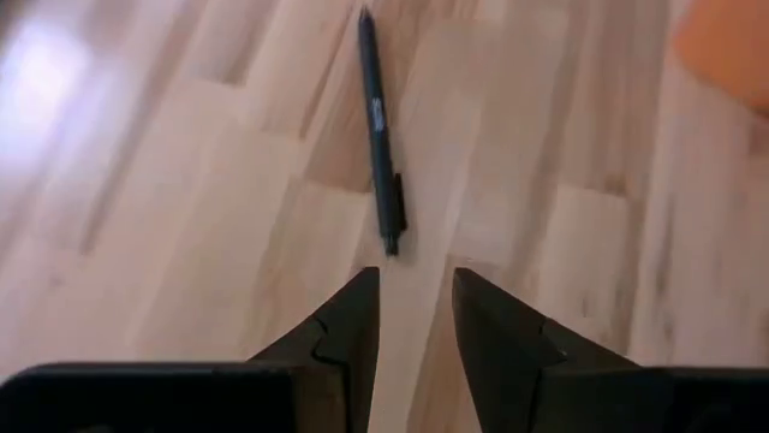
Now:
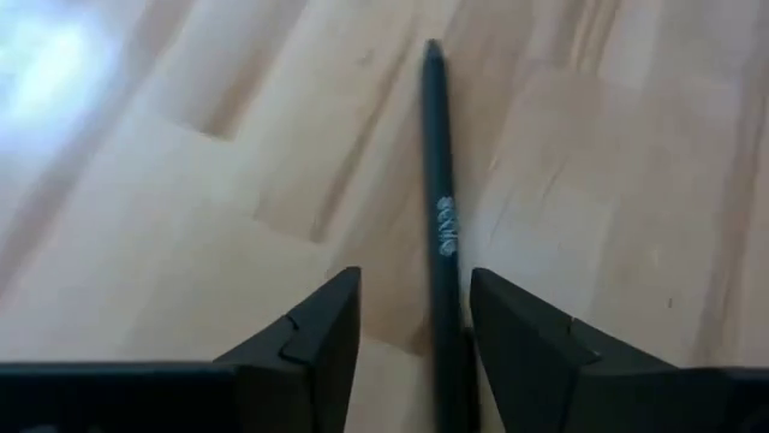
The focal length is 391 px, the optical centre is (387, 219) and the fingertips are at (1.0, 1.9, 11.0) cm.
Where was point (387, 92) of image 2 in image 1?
[338, 43]
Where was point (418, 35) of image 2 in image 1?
[356, 5]
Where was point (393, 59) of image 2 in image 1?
[341, 23]
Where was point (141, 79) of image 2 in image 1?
[180, 55]
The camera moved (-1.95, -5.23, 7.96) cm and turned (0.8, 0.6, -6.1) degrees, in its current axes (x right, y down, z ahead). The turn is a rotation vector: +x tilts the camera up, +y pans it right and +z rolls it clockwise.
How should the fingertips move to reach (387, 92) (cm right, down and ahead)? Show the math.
Match in image 1: (338, 43)
Lens distortion: small
Corrected for the turn = (338, 43) rotated by (-0.8, -0.6, 6.1) degrees = (353, 45)
Disparity in y = 45 - 92 = -47 px
Pixels from centre = 45 - 219 = -174 px
Depth = (focal length * move down - pixels from centre * move ahead) / disparity = (391 * (-5.23) - (-174) * 7.96) / (-47) = (-2044.93 - (-1385.04)) / (-47) = -659.89 / (-47) = 14.0 cm
Right of the camera = (x - centre x) * depth / focal length = (387 - 387) * 14.0 / 391 = 0.0 cm
Down from the camera = (y - centre y) * depth / focal length = (92 - 219) * 14.0 / 391 = -4.5 cm
From the fingertips = (right, down, depth) - fingertips = (0.0, -4.5, 14.0) - (1.0, 1.9, 11.0) = (-1.0, -6.4, 3.0) cm
Between the fingers? no
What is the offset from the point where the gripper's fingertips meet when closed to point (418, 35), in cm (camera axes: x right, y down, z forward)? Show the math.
Match in image 1: (356, 5)
Lens distortion: small
Corrected for the turn = (356, 5) rotated by (-0.8, -0.6, 6.1) degrees = (375, 10)
Disparity in x = 375 - 418 = -43 px
Pixels from centre = 375 - 387 = -12 px
Depth = (focal length * move right - pixels from centre * move ahead) / disparity = (391 * (-1.95) - (-12) * 7.96) / (-43) = (-762.45 - (-95.52)) / (-43) = -666.93 / (-43) = 15.5 cm
Right of the camera = (x - centre x) * depth / focal length = (418 - 387) * 15.5 / 391 = 1.2 cm
Down from the camera = (y - centre y) * depth / focal length = (35 - 219) * 15.5 / 391 = -7.3 cm
From the fingertips = (right, down, depth) - fingertips = (1.2, -7.3, 15.5) - (1.0, 1.9, 11.0) = (0.2, -9.2, 4.5) cm
Between the fingers? no
